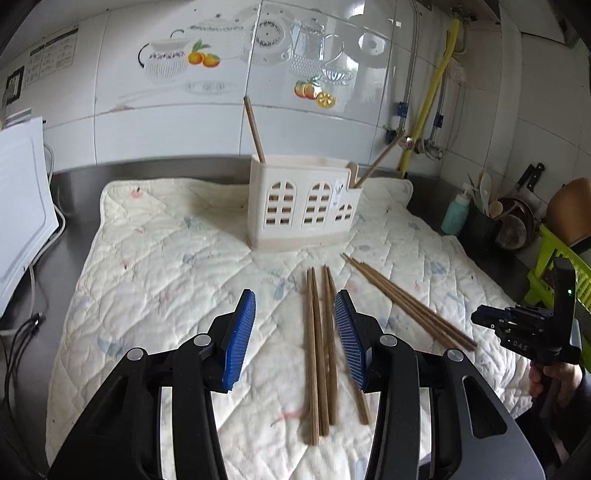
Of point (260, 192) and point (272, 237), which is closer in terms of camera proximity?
point (260, 192)

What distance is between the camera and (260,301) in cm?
28.3

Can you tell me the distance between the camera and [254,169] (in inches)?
12.60

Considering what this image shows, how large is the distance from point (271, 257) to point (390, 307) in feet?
0.642

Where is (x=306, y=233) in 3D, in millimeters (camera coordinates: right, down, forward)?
(19, -12, 389)

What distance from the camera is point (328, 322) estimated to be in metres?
0.266

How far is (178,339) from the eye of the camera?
0.692 feet

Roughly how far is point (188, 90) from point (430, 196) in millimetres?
762

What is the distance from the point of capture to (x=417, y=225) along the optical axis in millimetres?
568

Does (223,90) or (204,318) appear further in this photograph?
(223,90)

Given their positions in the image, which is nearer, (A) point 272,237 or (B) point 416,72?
(A) point 272,237

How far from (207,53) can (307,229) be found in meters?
0.394

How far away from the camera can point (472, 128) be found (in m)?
0.519

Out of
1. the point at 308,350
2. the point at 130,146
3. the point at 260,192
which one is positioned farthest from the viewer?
the point at 130,146

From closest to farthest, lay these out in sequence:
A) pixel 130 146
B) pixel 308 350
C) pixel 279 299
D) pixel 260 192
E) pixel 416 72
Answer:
pixel 308 350 < pixel 279 299 < pixel 260 192 < pixel 130 146 < pixel 416 72

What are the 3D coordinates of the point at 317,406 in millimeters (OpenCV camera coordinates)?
(20, 153, 174)

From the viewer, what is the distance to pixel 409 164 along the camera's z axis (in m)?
0.617

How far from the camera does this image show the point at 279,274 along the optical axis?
0.333 meters

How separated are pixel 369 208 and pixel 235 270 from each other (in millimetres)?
409

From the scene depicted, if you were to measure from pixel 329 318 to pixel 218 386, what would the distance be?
0.226m

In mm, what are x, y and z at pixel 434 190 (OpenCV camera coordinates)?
(473, -168, 679)

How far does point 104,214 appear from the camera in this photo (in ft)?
1.181

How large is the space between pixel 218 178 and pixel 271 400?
1.343 ft
